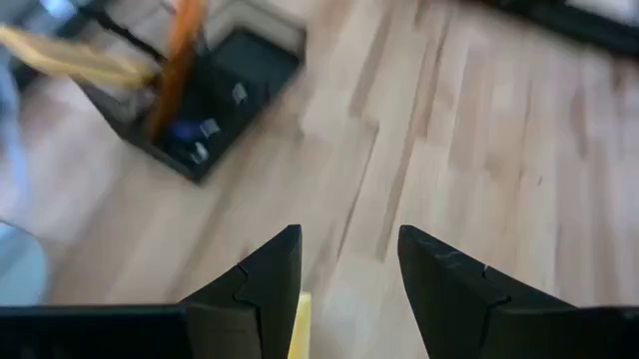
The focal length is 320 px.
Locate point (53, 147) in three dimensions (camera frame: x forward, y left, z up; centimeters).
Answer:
(31.5, 26.5, 3.5)

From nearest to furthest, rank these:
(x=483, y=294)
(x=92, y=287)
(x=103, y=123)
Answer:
(x=483, y=294) < (x=92, y=287) < (x=103, y=123)

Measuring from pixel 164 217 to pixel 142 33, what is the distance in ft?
0.78

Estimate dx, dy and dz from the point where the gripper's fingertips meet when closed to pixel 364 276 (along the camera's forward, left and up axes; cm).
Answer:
(19.8, -3.0, -7.1)

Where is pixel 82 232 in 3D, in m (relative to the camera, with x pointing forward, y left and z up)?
(0.287, 0.215, -0.045)

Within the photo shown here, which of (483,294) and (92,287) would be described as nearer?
(483,294)

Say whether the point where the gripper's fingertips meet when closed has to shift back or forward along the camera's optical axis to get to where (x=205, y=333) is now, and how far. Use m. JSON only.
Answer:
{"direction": "back", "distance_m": 0.073}

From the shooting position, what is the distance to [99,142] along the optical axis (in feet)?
1.06

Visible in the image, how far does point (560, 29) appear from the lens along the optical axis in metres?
0.48

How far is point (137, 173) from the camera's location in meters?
0.32

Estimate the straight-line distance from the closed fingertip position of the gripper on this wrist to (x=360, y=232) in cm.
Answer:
21.9

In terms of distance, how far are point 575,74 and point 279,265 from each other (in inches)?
22.53

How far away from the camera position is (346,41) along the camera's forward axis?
16.92 inches

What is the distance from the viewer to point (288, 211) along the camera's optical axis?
32.3cm

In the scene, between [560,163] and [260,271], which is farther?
[560,163]

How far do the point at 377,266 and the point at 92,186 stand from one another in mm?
284

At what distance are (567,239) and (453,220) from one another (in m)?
0.13

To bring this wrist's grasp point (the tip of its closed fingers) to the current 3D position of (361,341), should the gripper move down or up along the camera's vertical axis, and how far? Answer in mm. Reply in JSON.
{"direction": "down", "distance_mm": 121}

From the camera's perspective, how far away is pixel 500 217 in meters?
0.35

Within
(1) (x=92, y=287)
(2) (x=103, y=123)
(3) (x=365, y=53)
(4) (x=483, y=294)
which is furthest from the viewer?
(3) (x=365, y=53)

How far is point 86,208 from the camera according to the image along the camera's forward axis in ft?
0.97

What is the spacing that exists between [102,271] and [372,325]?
242mm

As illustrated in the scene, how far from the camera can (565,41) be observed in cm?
49.2

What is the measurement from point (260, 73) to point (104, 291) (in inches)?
10.76

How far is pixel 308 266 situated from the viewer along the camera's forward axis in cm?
30.4

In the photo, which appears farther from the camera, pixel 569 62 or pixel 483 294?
pixel 569 62

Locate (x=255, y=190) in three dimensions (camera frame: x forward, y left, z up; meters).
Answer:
(0.327, 0.068, -0.009)
